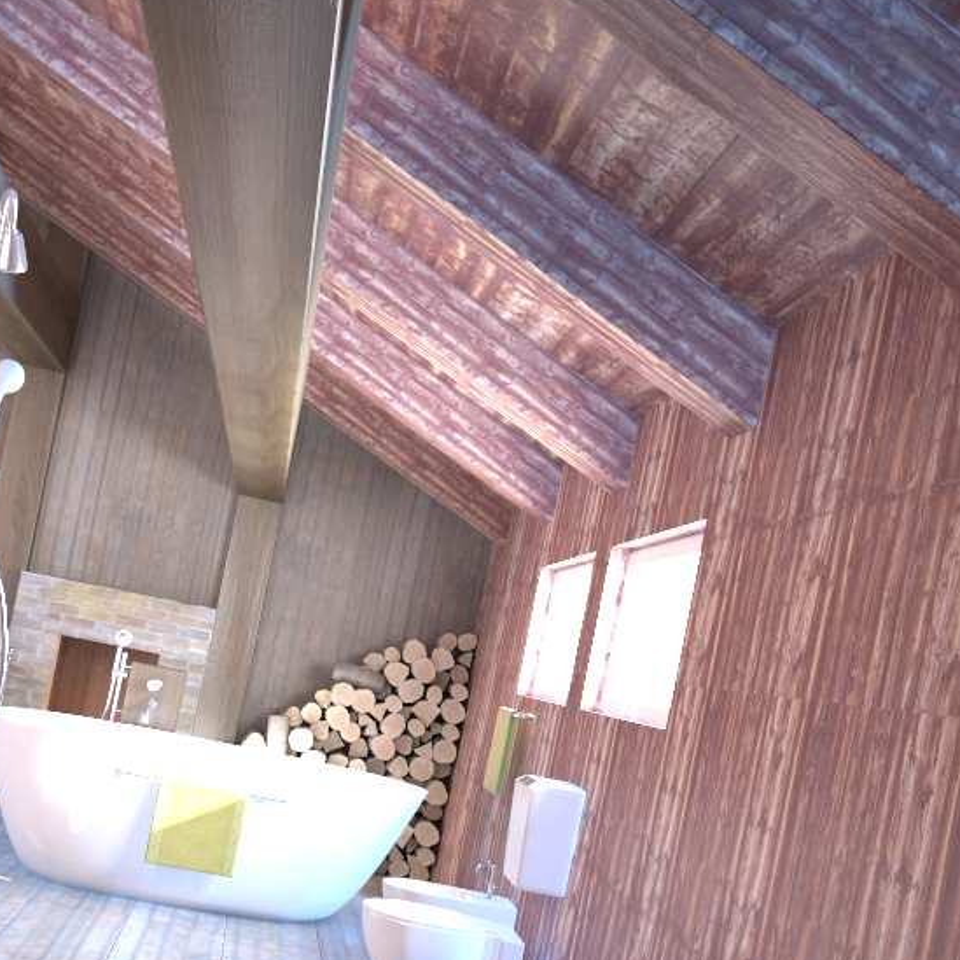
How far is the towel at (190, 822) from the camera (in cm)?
636.2
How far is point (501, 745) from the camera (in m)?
6.568
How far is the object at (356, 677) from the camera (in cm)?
877.9
